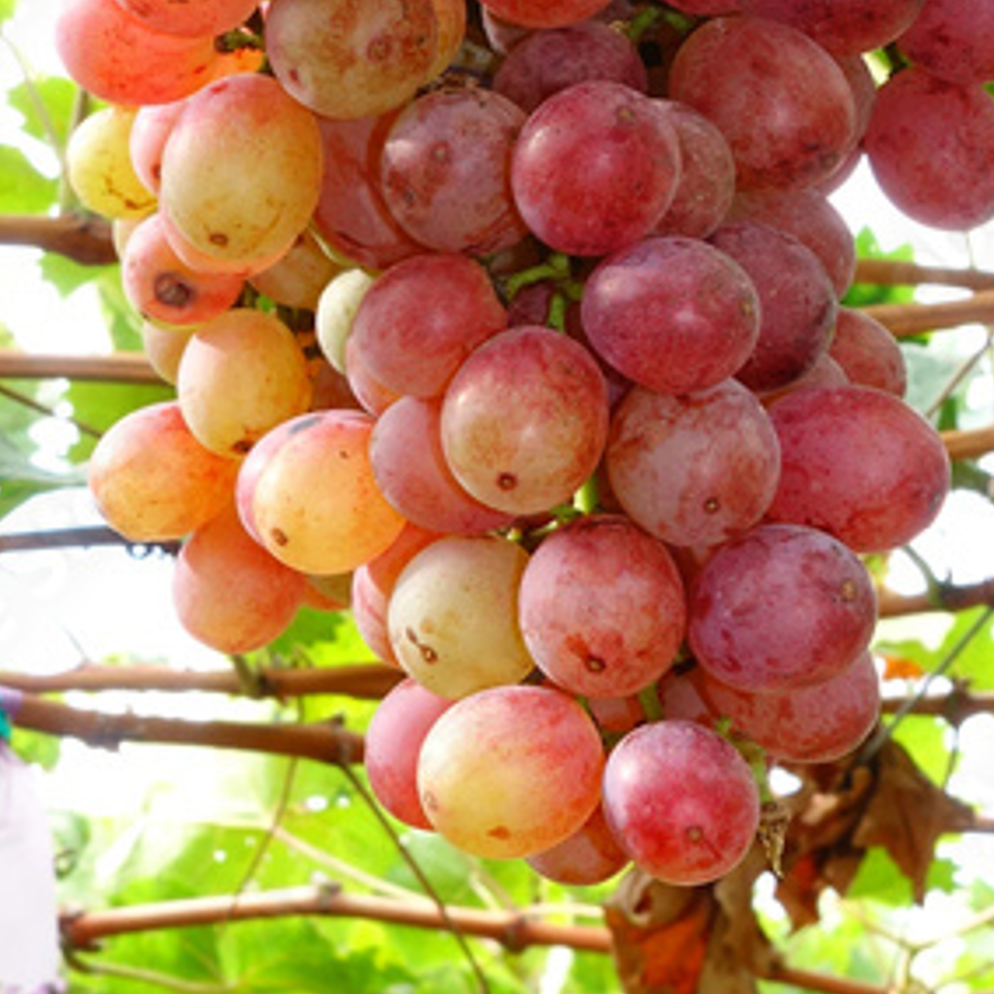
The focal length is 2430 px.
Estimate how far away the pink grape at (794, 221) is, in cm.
71.5
